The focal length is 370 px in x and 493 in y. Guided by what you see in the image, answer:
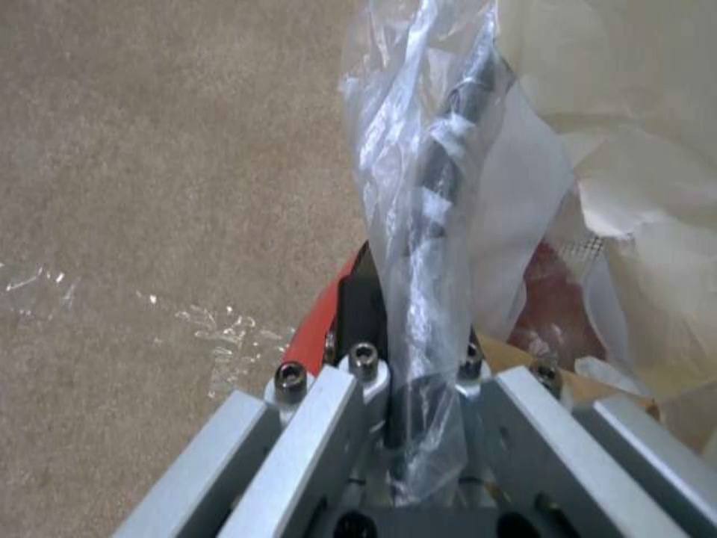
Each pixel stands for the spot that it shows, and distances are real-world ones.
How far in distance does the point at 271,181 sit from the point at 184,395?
0.860 ft

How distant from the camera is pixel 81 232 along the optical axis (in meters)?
0.442

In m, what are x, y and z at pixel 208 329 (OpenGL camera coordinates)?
(-0.188, -0.059, -0.452)

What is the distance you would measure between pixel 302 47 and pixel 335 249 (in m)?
0.329

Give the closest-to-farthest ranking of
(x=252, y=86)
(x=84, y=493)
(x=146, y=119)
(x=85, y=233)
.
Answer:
1. (x=84, y=493)
2. (x=85, y=233)
3. (x=146, y=119)
4. (x=252, y=86)

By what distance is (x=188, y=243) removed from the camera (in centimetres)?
48.2

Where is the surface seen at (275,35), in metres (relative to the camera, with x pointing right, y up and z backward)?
(-0.155, 0.323, -0.677)

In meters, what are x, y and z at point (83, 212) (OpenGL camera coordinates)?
(-0.345, 0.050, -0.450)

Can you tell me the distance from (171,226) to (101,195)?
8.9cm

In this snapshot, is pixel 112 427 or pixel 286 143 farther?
pixel 286 143

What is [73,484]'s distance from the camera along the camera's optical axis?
35.6 centimetres

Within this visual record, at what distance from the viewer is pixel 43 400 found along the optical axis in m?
0.372

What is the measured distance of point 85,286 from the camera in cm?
42.2

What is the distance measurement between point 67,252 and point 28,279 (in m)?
0.042

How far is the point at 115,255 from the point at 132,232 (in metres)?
0.030

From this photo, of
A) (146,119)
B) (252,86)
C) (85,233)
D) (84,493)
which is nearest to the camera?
(84,493)

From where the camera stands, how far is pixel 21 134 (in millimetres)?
458

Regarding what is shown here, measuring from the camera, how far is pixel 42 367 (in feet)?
1.249

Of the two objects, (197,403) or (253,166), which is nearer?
(197,403)

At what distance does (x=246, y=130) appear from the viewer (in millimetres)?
579

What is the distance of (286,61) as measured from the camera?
662mm

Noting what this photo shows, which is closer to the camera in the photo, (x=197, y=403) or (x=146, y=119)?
(x=197, y=403)

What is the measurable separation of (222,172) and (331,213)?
16.8 cm
